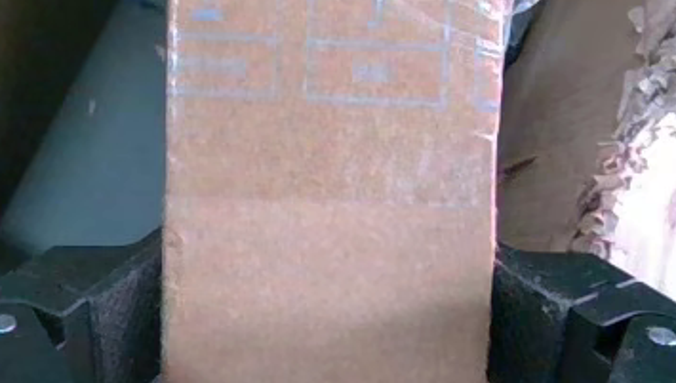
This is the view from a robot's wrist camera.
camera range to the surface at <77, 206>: 467 millimetres.
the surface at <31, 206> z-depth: 465 millimetres.
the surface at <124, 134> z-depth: 473 millimetres.
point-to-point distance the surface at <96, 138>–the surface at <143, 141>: 28 millimetres.
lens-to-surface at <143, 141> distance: 474 millimetres.
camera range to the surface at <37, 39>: 472 millimetres.
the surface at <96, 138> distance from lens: 472 millimetres.
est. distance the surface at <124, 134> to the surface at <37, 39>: 77 millimetres.
